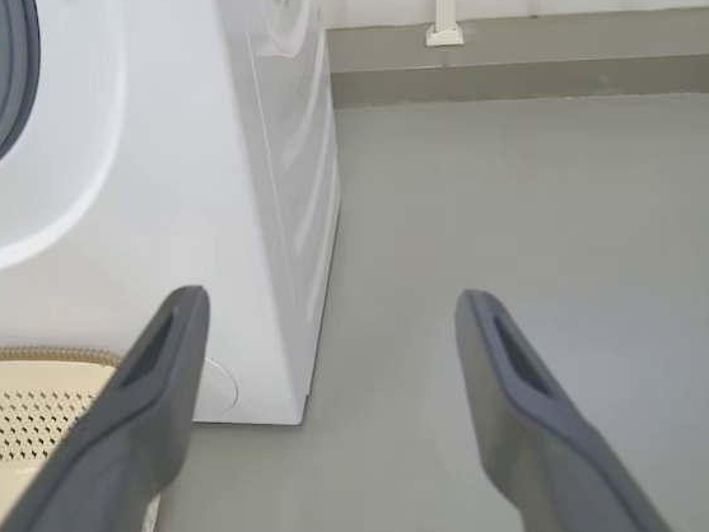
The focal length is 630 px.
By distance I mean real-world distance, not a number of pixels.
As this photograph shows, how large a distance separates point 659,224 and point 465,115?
16.43 inches

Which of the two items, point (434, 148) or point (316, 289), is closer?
point (316, 289)

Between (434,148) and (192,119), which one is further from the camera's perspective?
(434,148)

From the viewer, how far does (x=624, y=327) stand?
27.96 inches

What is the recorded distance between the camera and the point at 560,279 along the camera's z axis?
30.76 inches

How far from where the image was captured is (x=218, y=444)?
62.5 cm

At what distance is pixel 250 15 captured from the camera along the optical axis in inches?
16.51

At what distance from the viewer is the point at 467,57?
1174mm

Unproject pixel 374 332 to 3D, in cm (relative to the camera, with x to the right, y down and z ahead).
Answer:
(2.3, 7.6, 73.1)

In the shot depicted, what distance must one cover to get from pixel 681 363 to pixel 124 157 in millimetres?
574

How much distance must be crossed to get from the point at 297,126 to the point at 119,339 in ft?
0.828

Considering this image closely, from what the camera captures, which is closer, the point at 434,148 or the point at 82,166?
the point at 82,166

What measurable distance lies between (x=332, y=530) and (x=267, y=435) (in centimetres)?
11.7

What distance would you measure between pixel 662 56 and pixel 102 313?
1.077 m

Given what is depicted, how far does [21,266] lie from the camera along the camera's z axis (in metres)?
0.501

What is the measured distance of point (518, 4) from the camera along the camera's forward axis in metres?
1.264

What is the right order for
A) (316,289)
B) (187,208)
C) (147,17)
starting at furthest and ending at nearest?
(316,289) → (187,208) → (147,17)

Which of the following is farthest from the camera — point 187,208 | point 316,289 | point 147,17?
point 316,289

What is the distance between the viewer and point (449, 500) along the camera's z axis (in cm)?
56.2

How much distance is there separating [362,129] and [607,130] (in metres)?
0.424

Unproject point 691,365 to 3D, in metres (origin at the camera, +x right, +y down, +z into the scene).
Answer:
(0.339, 0.099, 0.660)

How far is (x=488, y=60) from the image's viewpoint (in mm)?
1163

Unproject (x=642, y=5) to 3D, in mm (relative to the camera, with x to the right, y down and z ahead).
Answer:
(587, -531, 1256)
